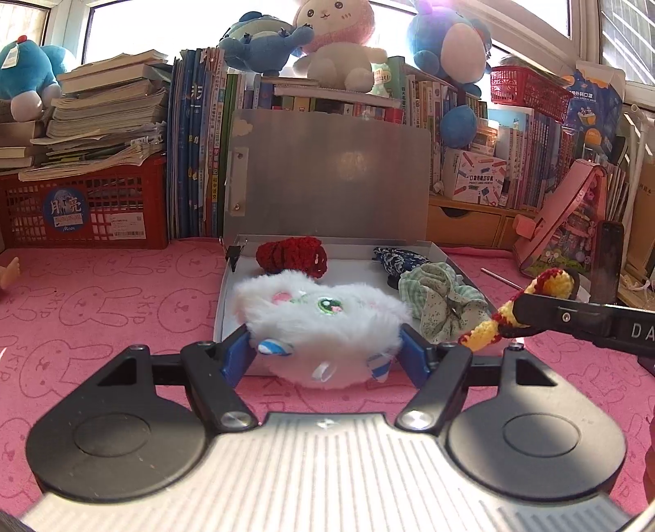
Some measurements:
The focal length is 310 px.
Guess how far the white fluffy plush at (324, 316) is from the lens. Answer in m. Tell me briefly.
The camera sees the white fluffy plush at (324, 316) at a depth of 0.125 m.
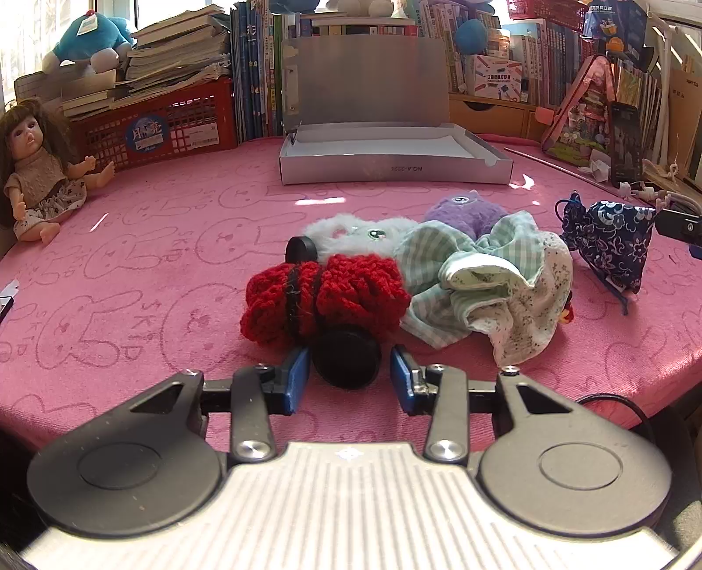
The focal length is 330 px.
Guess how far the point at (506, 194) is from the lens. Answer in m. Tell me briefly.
The camera sees the point at (506, 194) at a depth of 0.372 m.
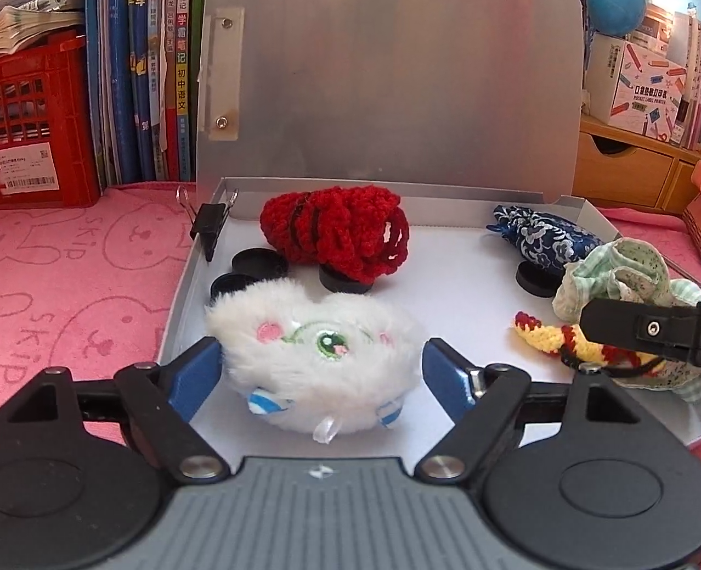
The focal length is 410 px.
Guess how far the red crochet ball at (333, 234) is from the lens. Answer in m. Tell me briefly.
The camera sees the red crochet ball at (333, 234) at a depth of 0.212 m.
